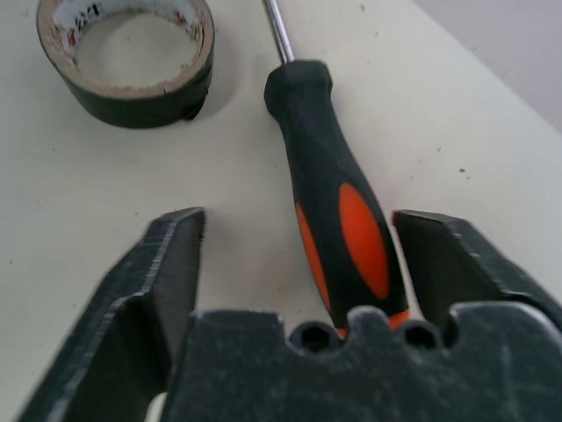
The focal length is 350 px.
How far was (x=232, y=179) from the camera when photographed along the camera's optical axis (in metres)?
0.113

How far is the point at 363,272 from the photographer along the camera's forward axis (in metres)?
0.093

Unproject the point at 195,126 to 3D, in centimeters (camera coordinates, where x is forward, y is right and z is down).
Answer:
(11.5, -2.8, -2.7)

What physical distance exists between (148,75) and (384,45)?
3.69 inches

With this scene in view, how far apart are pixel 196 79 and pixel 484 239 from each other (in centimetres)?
9.2

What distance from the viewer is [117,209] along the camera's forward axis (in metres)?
0.105

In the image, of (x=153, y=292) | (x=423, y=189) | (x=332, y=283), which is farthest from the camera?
(x=423, y=189)

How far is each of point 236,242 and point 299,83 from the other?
0.055m

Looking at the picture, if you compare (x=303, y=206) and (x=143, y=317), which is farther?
(x=303, y=206)

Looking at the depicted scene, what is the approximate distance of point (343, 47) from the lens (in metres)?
0.136

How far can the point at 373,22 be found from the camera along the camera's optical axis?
0.473 feet

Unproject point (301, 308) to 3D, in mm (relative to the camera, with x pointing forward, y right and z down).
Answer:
(108, 7, 31)

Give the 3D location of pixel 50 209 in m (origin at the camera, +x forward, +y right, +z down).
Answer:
(0.101, -0.068, 0.001)

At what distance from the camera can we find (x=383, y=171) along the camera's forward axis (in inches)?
4.93

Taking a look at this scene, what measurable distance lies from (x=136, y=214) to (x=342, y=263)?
6.3 centimetres

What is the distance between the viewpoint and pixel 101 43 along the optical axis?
4.58 inches

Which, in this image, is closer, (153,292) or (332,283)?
(153,292)

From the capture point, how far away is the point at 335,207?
0.098 m

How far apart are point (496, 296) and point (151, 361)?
0.212 feet

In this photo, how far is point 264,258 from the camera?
0.357 feet

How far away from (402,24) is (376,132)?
2.25 inches

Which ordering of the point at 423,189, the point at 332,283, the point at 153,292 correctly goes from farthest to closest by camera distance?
1. the point at 423,189
2. the point at 332,283
3. the point at 153,292

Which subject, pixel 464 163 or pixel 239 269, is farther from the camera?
pixel 464 163
